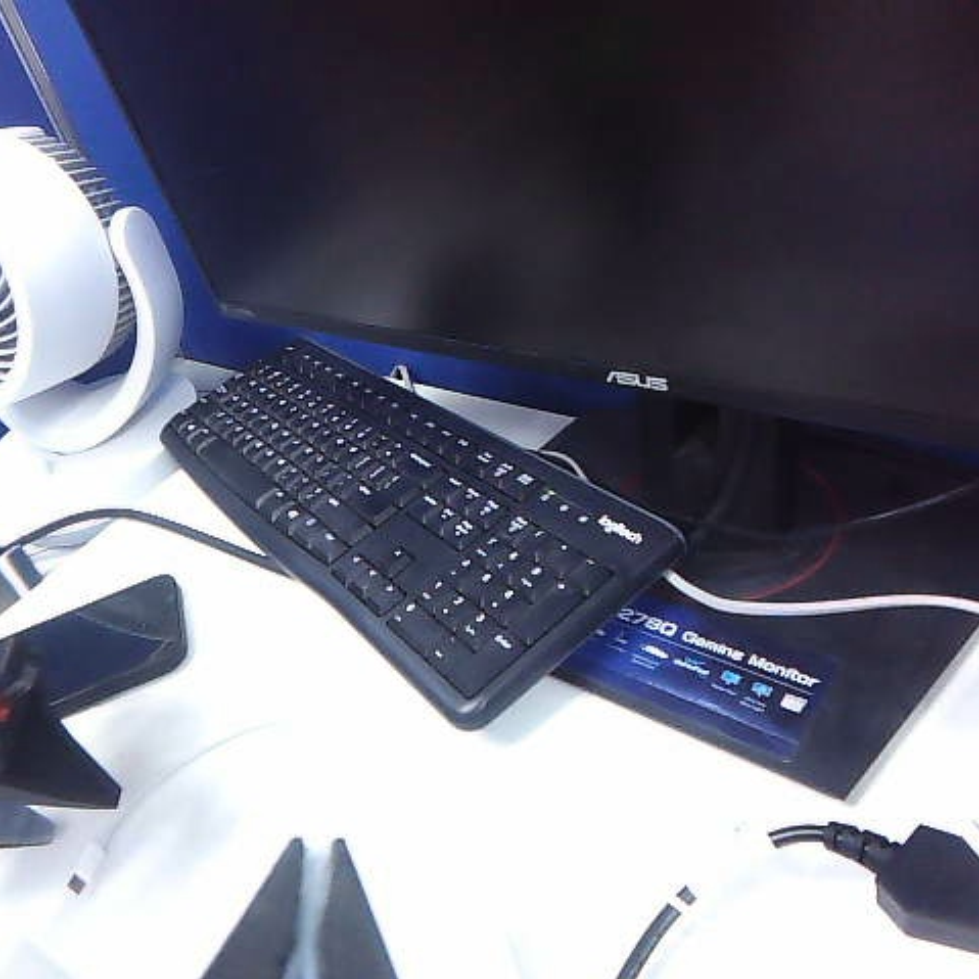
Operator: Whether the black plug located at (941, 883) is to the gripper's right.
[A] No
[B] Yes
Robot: [B] Yes
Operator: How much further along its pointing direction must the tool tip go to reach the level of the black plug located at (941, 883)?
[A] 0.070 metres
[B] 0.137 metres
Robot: [B] 0.137 metres
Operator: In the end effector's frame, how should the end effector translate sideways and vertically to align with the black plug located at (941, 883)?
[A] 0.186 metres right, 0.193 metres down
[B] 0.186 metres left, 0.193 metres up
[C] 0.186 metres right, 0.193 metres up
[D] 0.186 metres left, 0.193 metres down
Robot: [A] 0.186 metres right, 0.193 metres down
